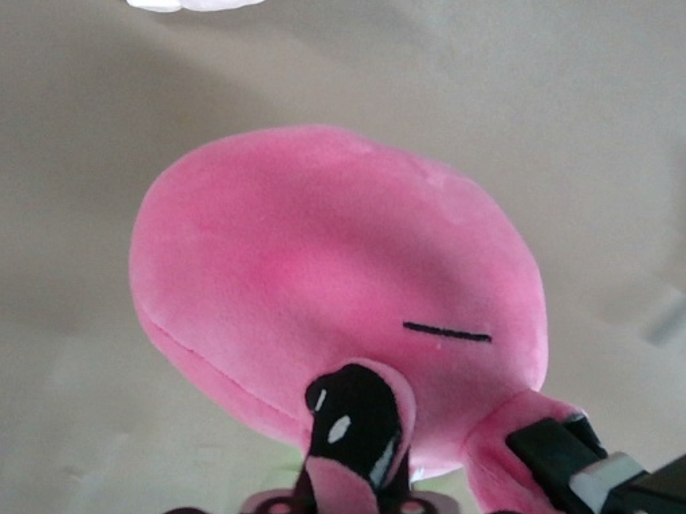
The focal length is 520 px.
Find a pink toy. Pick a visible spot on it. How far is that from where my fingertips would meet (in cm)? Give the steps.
Where the fingertips would meet: at (358, 489), depth ~ 16.4 cm
Pink toy: at (334, 283), depth ~ 17.0 cm
Ahead = object depth - fingertip depth = 17.0 - 16.4 = 0.6 cm
Right of the fingertips ~ -0.8 cm
Down from the fingertips ~ -6.5 cm
Distance = sqrt(ahead**2 + right**2 + down**2) = sqrt(0.6**2 + (-0.8)**2 + (-6.5)**2) = 6.6 cm
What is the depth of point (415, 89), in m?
0.462
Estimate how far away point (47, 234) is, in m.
0.435
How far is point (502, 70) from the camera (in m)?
0.477
